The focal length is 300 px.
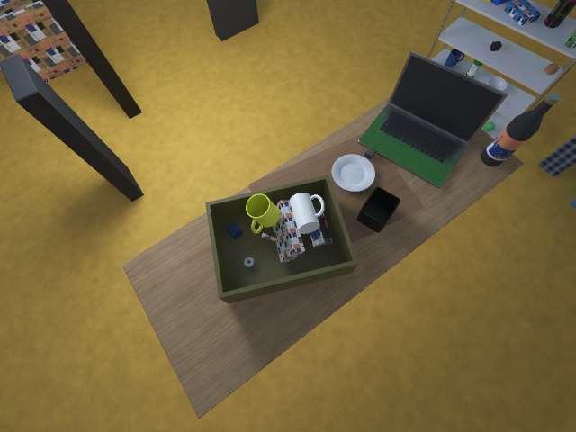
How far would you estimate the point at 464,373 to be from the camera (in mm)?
1473

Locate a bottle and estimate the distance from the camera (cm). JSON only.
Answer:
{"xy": [517, 132], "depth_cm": 94.0}

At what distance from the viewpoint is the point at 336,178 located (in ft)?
3.549

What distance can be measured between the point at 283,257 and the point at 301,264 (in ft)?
0.237

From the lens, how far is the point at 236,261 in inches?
38.73

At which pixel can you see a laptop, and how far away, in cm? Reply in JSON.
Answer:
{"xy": [431, 119], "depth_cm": 114.4}

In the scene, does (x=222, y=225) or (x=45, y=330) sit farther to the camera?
(x=45, y=330)

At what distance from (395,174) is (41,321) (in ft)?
6.412

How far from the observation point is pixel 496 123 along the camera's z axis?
80.34 inches

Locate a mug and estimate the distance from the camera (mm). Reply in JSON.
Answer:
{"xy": [259, 209], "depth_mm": 971}

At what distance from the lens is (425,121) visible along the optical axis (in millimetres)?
1163

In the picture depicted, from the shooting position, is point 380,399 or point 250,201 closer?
point 250,201

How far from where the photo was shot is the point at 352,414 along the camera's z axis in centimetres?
142.2

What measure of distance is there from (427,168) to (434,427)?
1.200 metres

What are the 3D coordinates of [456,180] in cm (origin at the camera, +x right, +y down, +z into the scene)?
(60.6, -12.8, 108.0)

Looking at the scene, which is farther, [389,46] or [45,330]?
[389,46]

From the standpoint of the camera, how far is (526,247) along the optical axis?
5.609 feet

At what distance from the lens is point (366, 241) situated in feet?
3.282

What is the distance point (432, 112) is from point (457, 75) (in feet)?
0.502

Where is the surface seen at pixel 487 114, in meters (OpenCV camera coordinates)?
(0.676, -0.344, 1.020)

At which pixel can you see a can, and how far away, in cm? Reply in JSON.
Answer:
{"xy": [320, 235], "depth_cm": 94.0}
